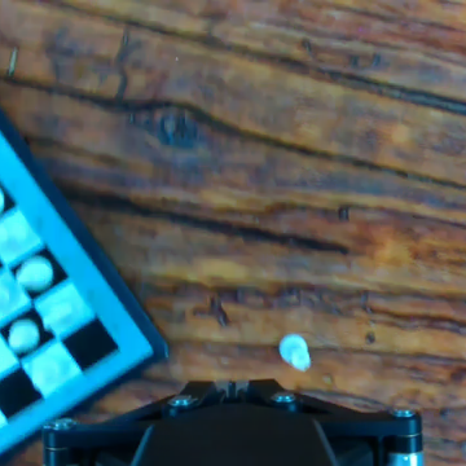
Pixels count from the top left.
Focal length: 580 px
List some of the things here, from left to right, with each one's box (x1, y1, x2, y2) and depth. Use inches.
white chess piece: [8, 318, 40, 355], 11.6 in
white chess piece: [16, 256, 53, 293], 11.6 in
white chess piece: [32, 357, 62, 387], 11.8 in
white chess piece: [43, 302, 79, 334], 11.7 in
white chess piece: [278, 334, 311, 372], 12.6 in

